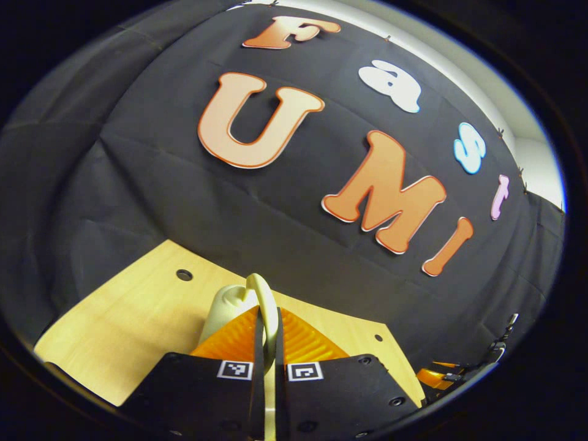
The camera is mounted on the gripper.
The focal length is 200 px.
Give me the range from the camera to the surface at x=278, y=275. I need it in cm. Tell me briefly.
The distance between the lens and the surface at x=278, y=275 is 69.3 cm.
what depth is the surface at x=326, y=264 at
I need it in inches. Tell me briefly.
The surface at x=326, y=264 lies at roughly 26.5 in from the camera.
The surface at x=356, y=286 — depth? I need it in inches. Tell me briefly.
From the lens, the surface at x=356, y=286 is about 27.9 in away.
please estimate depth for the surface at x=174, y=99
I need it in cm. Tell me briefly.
The depth of the surface at x=174, y=99 is 43.2 cm.
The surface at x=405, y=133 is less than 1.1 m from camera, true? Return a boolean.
true
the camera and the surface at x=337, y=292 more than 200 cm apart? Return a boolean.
false
